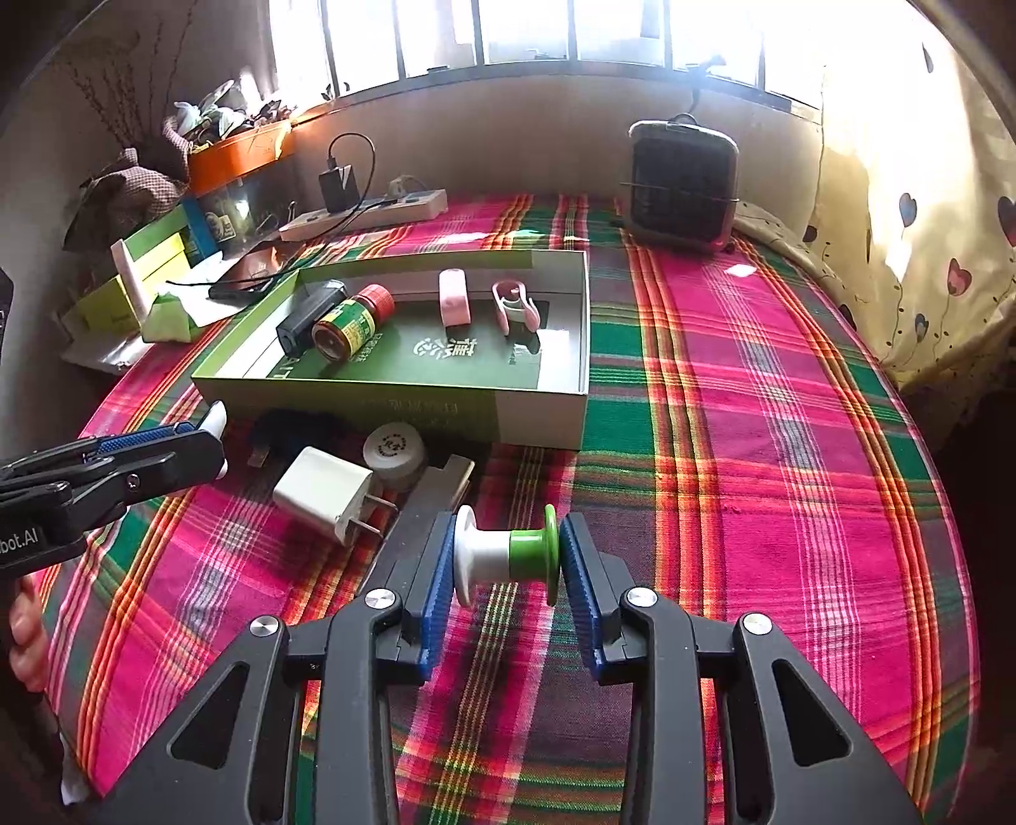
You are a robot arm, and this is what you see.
1. Which way, right or left, should the white charger plug be shifted to be centred horizontally in the image?
Right.
2. Is the width of the round white cap at column 392, row 447 small enough for fingers that open to 5 cm?
Yes.
3. Seen from the camera, does the round white cap at column 392, row 447 appear farther or closer than the white-and-green spool?
Farther.
4. to bring the white-and-green spool to the box at column 381, row 400, closer to camera or farther from camera?
Farther.
5. Given the white charger plug, is the white-and-green spool left or right of it in the image?
Right.
